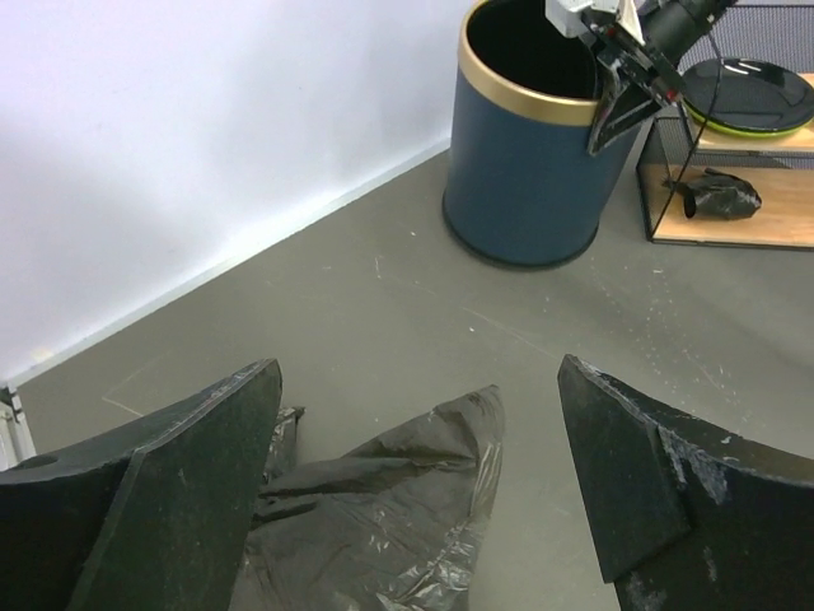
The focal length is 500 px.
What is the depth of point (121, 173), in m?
0.585
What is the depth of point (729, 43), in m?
0.675
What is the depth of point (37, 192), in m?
0.543
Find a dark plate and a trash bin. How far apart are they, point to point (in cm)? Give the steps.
Dark plate: pixel (765, 98), depth ≈ 57.0 cm
Trash bin: pixel (527, 194), depth ≈ 58.6 cm
Gap across the image ≈ 29.5 cm
Depth gap = 58.6 - 57.0 = 1.6 cm
Straight-line distance = sqrt(gap across the image^2 + depth gap^2) = sqrt(29.5^2 + 1.6^2) = 29.5 cm
